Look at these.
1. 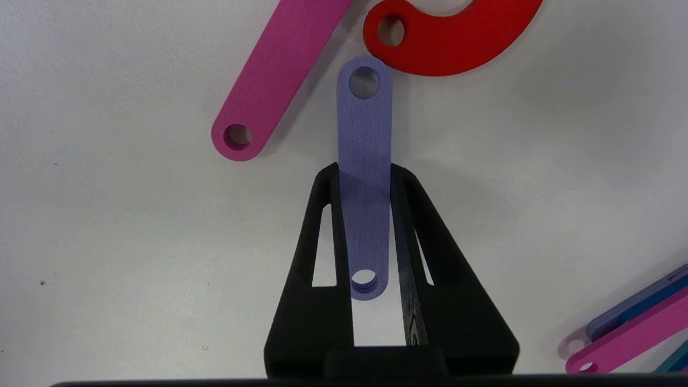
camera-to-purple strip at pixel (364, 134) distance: 11.0 centimeters
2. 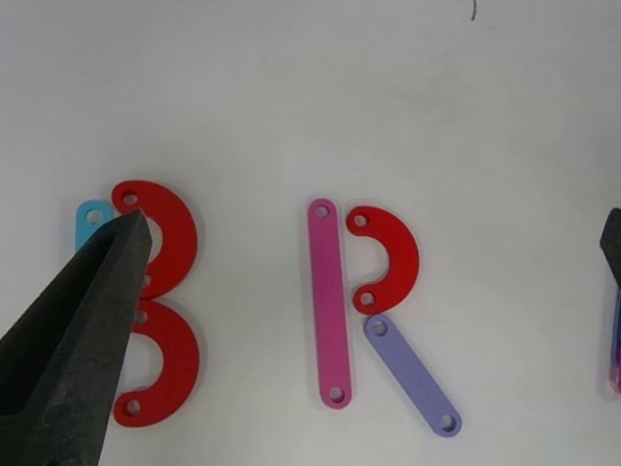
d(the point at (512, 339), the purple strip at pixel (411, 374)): 7.3 centimeters
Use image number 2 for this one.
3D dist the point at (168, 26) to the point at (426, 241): 22.2 centimeters
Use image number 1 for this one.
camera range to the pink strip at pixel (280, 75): 11.2 centimeters
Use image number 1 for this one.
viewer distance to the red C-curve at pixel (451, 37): 11.3 centimeters
